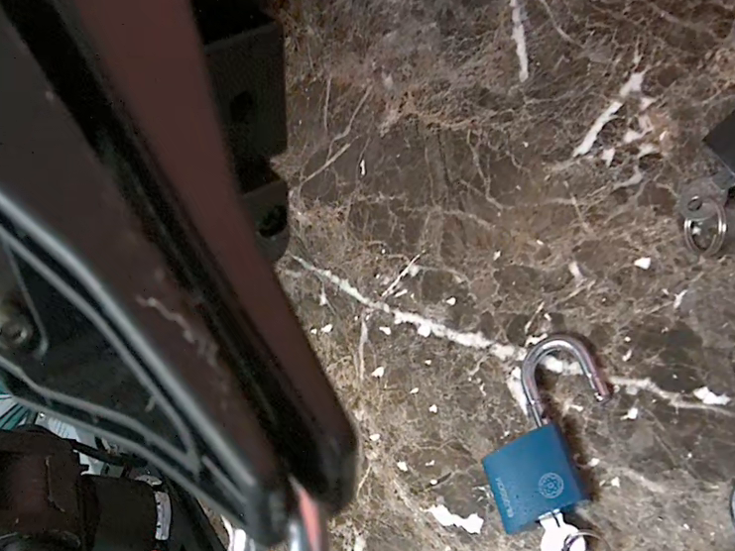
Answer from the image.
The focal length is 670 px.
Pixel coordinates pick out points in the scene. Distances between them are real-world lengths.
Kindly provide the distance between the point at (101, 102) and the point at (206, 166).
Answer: About 1.8 cm.
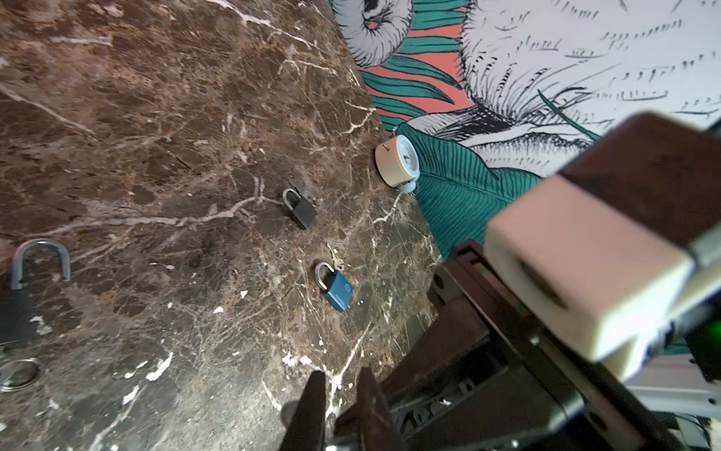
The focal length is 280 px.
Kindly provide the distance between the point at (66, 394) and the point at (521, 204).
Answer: About 26.2 cm.
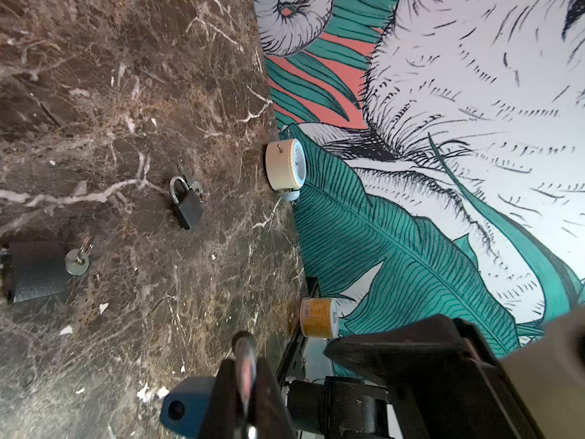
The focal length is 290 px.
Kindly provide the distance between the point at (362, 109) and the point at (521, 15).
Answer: About 25.7 cm.
